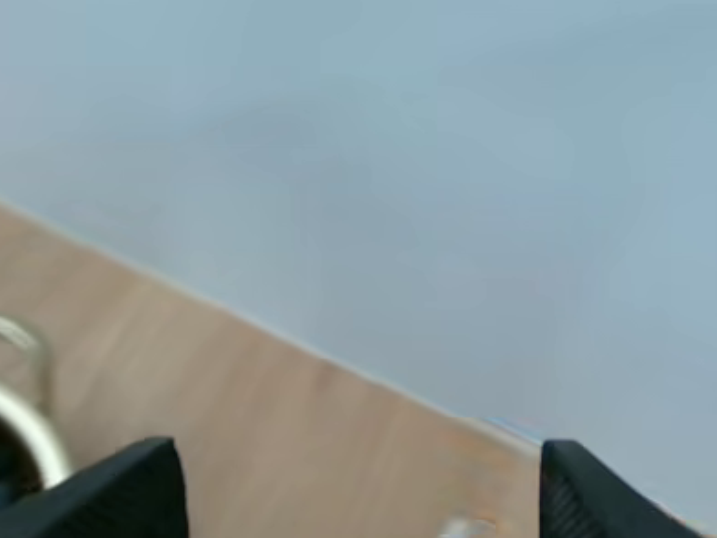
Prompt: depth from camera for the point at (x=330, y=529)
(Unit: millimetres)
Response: About 400 millimetres.

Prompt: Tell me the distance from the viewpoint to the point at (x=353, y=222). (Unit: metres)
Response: 0.343 metres or so.

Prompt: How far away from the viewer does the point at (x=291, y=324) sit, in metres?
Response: Approximately 0.448 metres.

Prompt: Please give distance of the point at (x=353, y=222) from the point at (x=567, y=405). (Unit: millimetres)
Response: Approximately 155 millimetres.

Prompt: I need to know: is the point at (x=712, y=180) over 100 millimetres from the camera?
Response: yes

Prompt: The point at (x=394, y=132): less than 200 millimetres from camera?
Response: no

